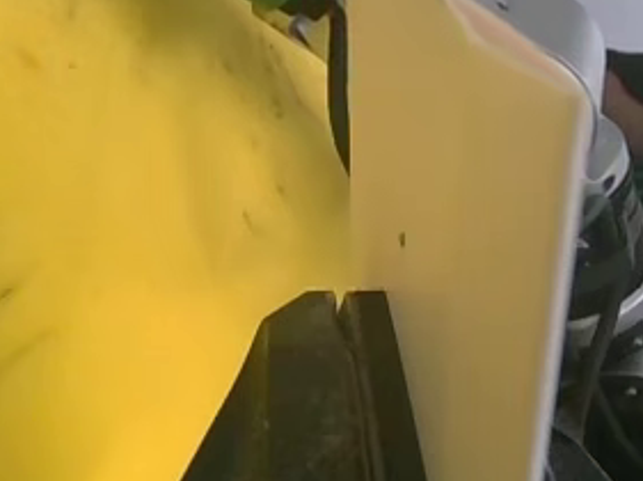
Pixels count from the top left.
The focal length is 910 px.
How far does the spot at pixel [37, 363] lie from the point of view of this shot?
17.3 centimeters
Compute the depth of the spot at pixel [19, 347] in camera coordinates.
17.1 centimeters
How far from the spot at pixel [19, 347] is the spot at pixel [328, 120]?
21.5 centimeters
I wonder if the spot at pixel [328, 120] is further away from the camera than the spot at pixel [92, 459].
yes
Compared with the spot at pixel [229, 85], is the spot at pixel [97, 445] farther from the camera?
no
Is distance camera to the spot at pixel [600, 358] smaller than 10 centimeters?
no
What's the as-the-crow-flies distance from the spot at pixel [600, 358] to the spot at pixel [229, 85]?
16.3 centimeters
